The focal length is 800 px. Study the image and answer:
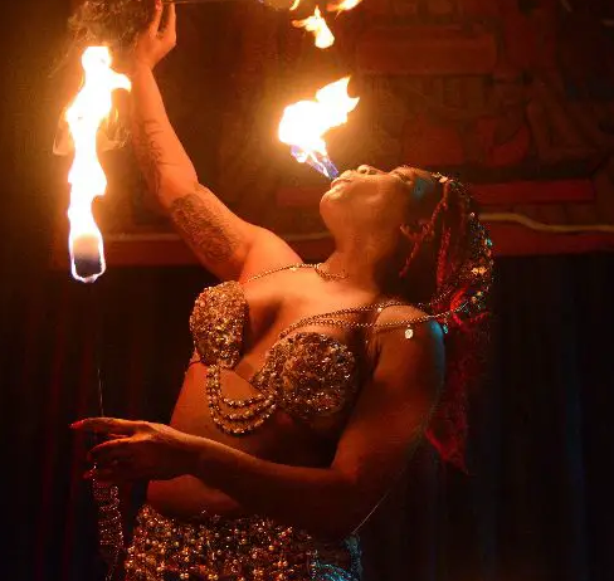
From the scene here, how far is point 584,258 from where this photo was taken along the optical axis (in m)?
2.89

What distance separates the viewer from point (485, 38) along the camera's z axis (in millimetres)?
3092

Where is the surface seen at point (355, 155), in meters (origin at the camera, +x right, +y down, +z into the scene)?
(0.18, -0.50, 2.97)

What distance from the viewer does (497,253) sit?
2.85 meters

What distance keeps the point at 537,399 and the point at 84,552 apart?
65.7 inches

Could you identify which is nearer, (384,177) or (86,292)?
(384,177)

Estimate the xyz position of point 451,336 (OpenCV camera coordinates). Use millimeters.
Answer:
(364, 116, 2041)

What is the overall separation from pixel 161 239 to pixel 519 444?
1.47m

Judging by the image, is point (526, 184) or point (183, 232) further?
point (526, 184)

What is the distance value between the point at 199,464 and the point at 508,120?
78.7 inches

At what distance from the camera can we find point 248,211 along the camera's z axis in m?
3.00

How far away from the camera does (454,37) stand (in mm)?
3084

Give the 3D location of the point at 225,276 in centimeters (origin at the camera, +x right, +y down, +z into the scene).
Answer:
(-21, -4, 208)

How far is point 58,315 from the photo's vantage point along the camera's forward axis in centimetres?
309

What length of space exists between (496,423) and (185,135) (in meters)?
1.58

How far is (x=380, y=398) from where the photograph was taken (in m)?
1.65

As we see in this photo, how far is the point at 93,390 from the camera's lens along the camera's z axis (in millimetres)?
2977

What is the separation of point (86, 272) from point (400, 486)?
1502mm

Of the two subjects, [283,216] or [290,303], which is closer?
[290,303]

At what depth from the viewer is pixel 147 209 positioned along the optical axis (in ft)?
10.0

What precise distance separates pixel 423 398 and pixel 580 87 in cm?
184
